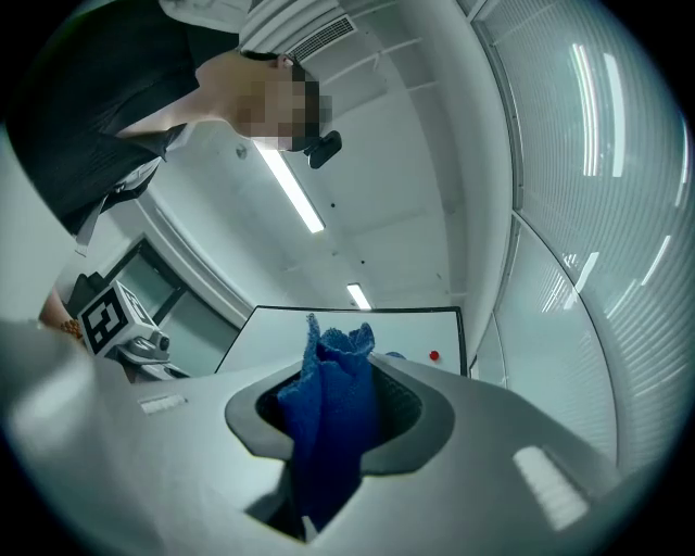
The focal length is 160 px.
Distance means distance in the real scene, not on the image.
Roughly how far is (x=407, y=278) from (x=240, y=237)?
281.0cm

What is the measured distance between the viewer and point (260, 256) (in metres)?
2.561

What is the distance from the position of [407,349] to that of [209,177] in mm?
2984

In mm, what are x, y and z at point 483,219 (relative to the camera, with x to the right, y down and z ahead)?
(1333, -534, 1247)

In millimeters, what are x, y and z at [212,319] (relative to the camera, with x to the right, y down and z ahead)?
(-2176, 730, 2218)

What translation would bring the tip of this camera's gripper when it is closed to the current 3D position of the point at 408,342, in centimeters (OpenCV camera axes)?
(22.5, 17.5, 40.6)

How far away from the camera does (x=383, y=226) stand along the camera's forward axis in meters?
2.168

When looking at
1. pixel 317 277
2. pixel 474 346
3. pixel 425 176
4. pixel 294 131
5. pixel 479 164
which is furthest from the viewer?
pixel 317 277

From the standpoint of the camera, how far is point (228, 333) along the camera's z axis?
2.424 metres

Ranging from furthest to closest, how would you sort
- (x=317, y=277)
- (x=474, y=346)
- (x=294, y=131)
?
(x=317, y=277) > (x=474, y=346) > (x=294, y=131)

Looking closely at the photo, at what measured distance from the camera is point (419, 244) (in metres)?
2.205

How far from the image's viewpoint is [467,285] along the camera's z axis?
2264mm

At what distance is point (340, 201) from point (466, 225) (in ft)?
5.541

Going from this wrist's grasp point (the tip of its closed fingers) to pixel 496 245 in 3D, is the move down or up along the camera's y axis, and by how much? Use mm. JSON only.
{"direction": "up", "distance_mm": 307}

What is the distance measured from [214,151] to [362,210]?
7.968 feet

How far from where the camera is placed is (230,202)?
208.0 cm

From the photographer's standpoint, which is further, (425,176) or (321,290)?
(321,290)

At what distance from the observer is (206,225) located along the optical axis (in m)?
1.818

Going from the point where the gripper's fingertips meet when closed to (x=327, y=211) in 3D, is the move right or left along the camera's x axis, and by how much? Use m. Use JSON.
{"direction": "left", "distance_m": 0.237}

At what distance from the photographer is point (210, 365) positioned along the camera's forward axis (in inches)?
81.80

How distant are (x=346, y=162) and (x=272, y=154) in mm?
856

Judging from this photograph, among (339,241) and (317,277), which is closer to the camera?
(339,241)

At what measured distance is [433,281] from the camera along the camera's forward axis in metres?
2.583

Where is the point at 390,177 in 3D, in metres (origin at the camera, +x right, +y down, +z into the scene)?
(0.529, -1.134, 1.693)

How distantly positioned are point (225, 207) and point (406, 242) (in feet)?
8.940

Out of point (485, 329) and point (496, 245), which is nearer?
point (496, 245)

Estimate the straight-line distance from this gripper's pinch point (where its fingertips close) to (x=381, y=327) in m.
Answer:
0.532
